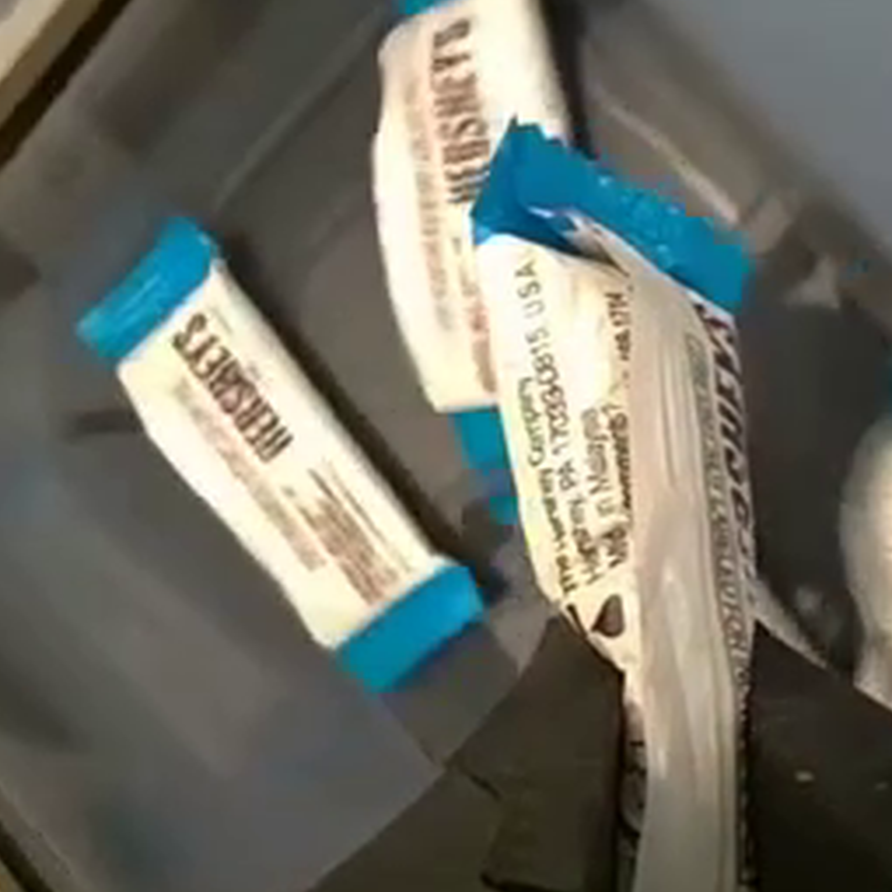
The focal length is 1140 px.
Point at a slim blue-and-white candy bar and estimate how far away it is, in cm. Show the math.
Position in the image: (239, 425)
Endpoints: (129, 273), (425, 655)
Span in pixels = √((425 − 129)² + (655 − 273)²) = 483 px
Physical span ≈ 9.0 cm
Depth = focal length × physical span / span in pixels = 1140 × 9.0 / 483 = 21.2 cm
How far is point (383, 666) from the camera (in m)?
0.21
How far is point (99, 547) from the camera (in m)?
0.22
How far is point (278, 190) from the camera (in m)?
0.22
